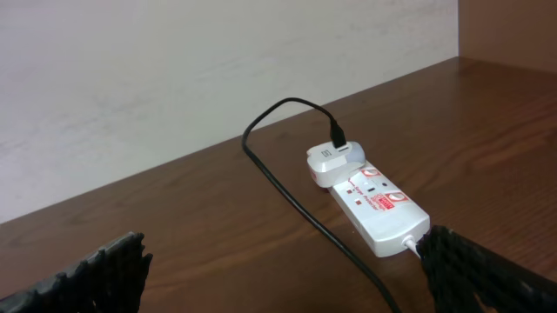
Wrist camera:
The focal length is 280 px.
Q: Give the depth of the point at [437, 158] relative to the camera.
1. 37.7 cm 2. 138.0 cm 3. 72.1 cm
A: 1.
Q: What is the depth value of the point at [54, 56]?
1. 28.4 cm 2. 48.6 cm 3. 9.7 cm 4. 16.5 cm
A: 2.
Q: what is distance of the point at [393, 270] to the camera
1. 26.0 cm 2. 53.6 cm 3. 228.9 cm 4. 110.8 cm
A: 1.
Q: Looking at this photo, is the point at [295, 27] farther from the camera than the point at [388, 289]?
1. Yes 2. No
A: 1.
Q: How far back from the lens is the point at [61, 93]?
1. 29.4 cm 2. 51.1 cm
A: 2.
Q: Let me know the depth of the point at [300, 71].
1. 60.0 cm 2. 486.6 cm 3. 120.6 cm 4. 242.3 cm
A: 1.
